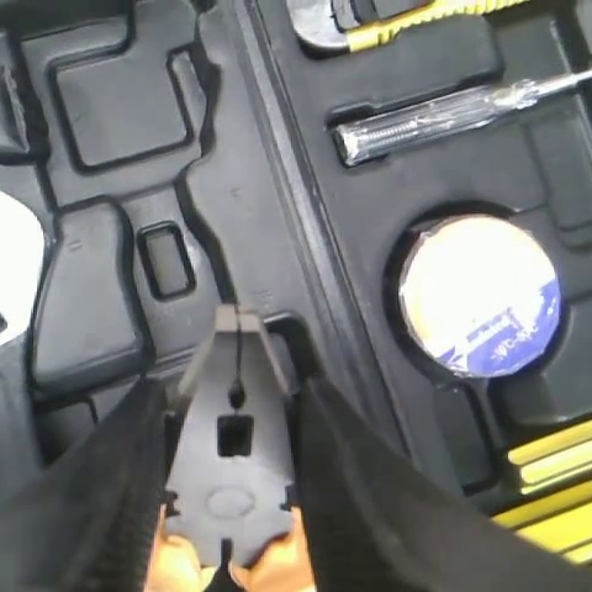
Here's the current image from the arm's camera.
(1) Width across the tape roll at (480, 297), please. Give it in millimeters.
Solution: 52
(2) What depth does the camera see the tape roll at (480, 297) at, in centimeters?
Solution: 19.3
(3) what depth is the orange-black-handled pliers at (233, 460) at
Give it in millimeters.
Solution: 109
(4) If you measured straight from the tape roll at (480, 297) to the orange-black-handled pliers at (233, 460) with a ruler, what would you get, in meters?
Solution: 0.120
